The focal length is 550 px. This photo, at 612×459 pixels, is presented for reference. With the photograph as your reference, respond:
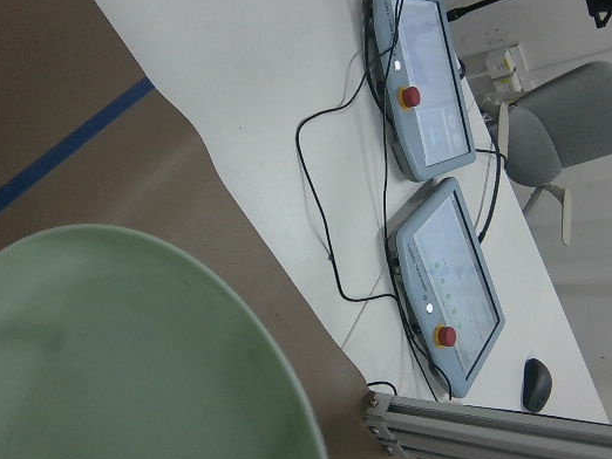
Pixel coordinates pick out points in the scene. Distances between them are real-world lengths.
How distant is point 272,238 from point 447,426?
26.4cm

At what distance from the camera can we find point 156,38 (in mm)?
517

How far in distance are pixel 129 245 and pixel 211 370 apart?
0.056 m

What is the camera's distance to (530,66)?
2160 mm

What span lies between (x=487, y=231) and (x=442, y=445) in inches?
23.46

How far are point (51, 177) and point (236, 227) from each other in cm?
15.4

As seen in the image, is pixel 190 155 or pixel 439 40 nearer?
pixel 190 155

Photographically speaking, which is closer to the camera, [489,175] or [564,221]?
[489,175]

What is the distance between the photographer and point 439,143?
854 mm

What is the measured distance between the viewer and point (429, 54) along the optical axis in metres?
0.857

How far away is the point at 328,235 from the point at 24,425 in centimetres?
49.9

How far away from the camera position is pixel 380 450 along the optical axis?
0.567 m

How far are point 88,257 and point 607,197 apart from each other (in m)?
2.422

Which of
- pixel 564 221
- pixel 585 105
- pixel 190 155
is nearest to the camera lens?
pixel 190 155

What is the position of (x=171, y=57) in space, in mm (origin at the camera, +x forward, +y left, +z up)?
(529, 131, 168)

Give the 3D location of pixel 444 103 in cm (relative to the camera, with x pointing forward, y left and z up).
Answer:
(88.0, -22.3, 20.3)

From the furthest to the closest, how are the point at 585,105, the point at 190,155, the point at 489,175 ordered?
the point at 585,105 → the point at 489,175 → the point at 190,155

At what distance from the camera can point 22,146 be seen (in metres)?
0.327

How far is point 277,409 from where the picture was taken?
19.0cm

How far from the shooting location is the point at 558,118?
160.6cm

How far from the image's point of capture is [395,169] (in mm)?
812

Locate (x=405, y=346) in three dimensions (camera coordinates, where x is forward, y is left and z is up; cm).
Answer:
(79.0, -14.2, -16.8)

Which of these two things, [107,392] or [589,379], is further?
[589,379]
